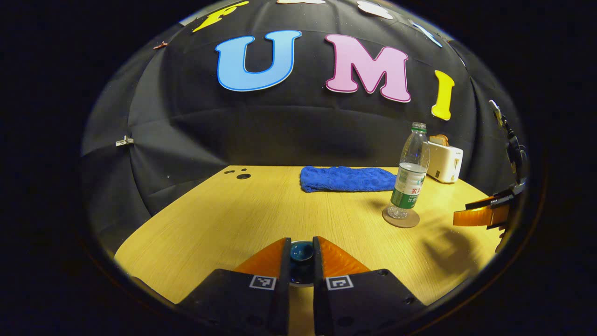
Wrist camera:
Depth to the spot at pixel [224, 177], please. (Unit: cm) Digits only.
53.3
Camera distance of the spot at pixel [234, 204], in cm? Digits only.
34.3
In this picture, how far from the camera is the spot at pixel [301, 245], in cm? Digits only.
12.5
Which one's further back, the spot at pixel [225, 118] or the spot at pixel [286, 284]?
spot at pixel [225, 118]
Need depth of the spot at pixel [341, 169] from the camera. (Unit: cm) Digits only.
52.0
